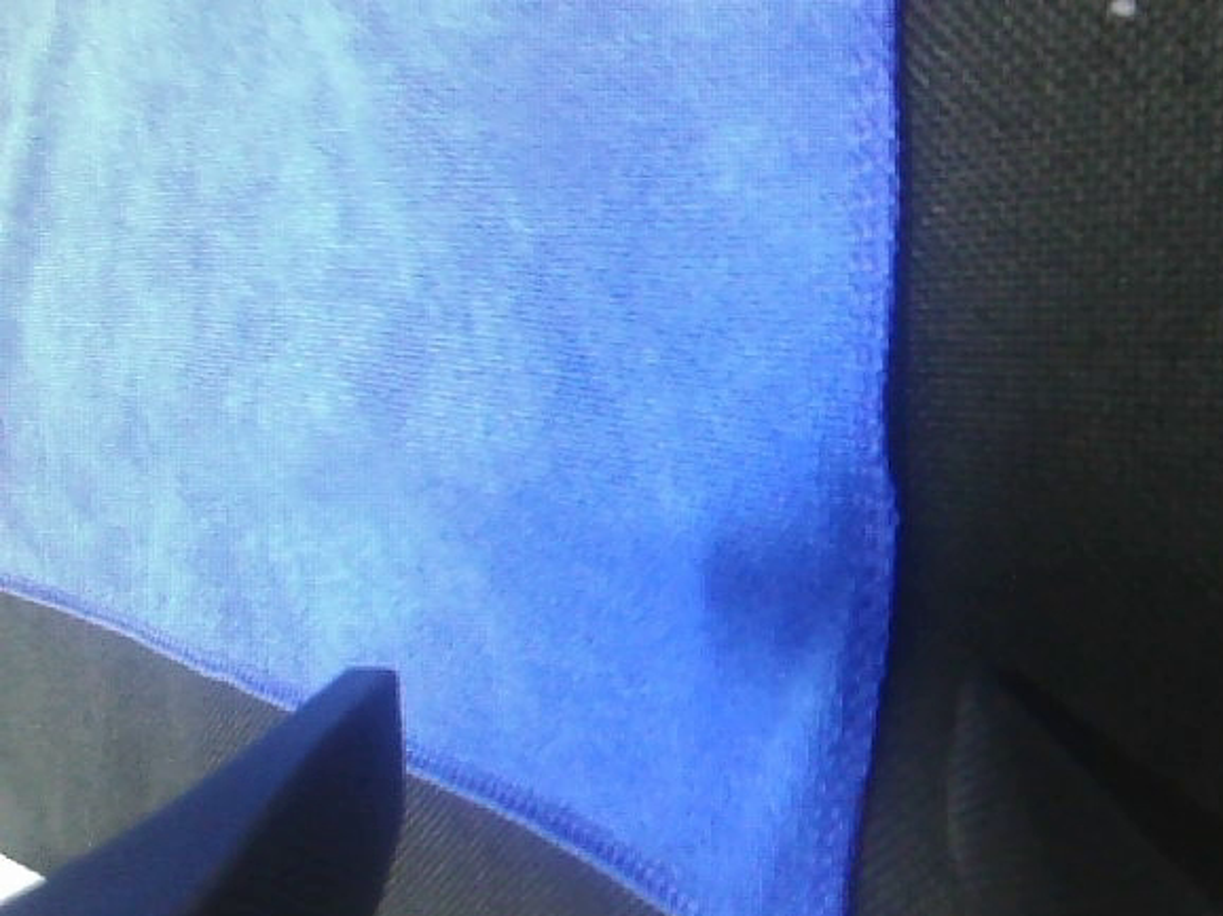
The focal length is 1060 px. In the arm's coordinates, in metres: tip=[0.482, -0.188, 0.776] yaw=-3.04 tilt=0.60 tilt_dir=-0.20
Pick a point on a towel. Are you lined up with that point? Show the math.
Towel: pixel (445, 337)
Going straight down, the gripper lands at: (800, 658)
Error right in the image ≈ -0.069 m
Error up in the image ≈ 0.041 m
Image right, in the arm's axes = (cos(yaw), sin(yaw)) = (cos(-3.04), sin(-3.04)) = (-0.995, -0.101)
Image up, in the arm's axes = (-sin(yaw), cos(yaw)) = (0.101, -0.995)
Move = error right · image right + error up · image up = -0.069 · (-0.995, -0.101) + 0.041 · (0.101, -0.995) = (0.073, -0.034) m
New position = tip + move = (0.482, -0.188) + (0.073, -0.034) = (0.555, -0.222) m
Distance to move = √(0.073² + (-0.034)²) = 0.081 m
Lined up (within 0.02 m)? 0.081 ≥ 0.02, so no
